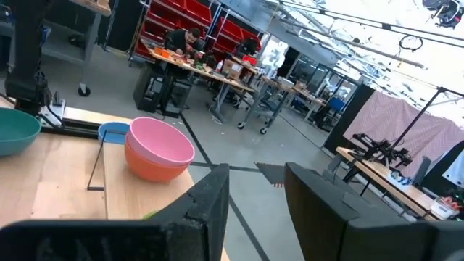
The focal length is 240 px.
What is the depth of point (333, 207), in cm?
6.5
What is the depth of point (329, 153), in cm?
515.6
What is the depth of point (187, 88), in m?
3.256
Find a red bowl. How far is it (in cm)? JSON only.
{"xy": [154, 172], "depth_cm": 46.6}
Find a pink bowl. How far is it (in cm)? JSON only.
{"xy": [156, 141], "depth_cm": 55.4}
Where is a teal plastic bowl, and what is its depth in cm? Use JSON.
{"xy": [19, 126], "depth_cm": 61.2}
